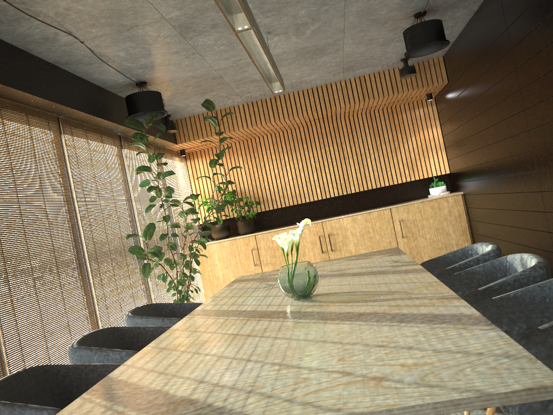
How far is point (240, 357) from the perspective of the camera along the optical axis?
7.30ft

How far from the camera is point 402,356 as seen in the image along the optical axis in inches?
71.1

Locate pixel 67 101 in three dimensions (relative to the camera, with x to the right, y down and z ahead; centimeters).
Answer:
(-218, -111, 501)

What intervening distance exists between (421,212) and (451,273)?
4.68m

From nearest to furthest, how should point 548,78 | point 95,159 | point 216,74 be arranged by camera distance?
point 548,78, point 95,159, point 216,74

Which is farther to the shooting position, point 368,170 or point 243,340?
point 368,170

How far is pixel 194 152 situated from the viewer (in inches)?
373

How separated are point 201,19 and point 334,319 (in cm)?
325

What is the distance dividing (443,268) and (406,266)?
770 mm

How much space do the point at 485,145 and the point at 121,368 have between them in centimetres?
574

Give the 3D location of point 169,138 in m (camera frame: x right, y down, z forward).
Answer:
(-1.79, -1.15, 8.03)

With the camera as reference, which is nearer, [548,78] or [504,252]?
[548,78]

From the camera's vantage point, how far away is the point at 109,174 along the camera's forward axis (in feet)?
20.1

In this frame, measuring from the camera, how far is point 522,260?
3269mm

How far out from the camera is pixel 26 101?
4548 mm

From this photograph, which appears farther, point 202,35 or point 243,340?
point 202,35

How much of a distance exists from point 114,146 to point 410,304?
5.01 metres

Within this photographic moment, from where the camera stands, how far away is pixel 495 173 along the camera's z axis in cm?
637

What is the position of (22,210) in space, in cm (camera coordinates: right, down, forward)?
(-229, 3, 432)

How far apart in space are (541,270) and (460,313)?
104 centimetres

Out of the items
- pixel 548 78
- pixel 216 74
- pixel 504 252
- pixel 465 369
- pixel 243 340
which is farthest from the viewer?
pixel 504 252

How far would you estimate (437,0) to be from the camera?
17.3 feet

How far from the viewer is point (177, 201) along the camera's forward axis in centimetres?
778
